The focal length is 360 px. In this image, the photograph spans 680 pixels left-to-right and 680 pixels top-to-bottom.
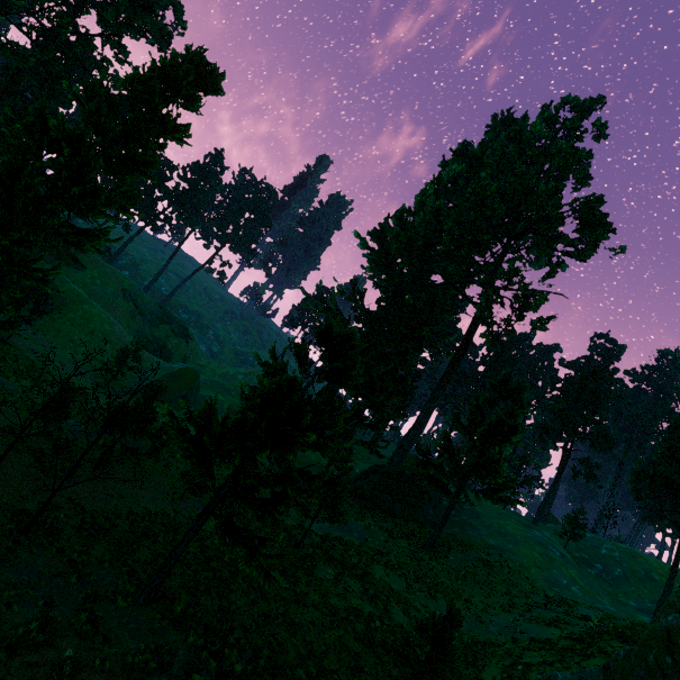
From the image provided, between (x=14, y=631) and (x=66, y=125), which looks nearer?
(x=14, y=631)

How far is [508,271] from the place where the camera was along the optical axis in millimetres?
39381

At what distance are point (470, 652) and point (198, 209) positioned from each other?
72339 mm

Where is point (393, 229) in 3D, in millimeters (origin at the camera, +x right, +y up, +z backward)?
(7884, 16347, -53357)

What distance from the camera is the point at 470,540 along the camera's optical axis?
3428 cm

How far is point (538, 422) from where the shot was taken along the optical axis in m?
58.5

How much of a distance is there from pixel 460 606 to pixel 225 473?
20.1m

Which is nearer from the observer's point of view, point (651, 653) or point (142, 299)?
point (651, 653)

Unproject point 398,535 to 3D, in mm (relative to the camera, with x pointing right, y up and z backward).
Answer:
(4718, -15973, -29586)

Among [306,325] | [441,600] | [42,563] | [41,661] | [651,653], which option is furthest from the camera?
[306,325]

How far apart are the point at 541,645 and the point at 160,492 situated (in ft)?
76.7

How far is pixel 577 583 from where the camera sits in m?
33.3

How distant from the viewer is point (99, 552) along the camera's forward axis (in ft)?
44.3

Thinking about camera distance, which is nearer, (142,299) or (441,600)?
(441,600)

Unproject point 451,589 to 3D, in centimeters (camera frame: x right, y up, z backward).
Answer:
(738, -1665, -2425)

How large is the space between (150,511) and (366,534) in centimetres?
1530

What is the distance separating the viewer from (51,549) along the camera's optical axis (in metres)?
12.9

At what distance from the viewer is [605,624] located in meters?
21.6

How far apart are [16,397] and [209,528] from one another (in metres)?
17.4

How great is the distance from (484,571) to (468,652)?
1187 centimetres

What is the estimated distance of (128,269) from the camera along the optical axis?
76.9 m

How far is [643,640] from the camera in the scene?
37.9ft

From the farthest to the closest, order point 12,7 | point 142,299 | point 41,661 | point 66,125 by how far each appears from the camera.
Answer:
1. point 142,299
2. point 12,7
3. point 66,125
4. point 41,661
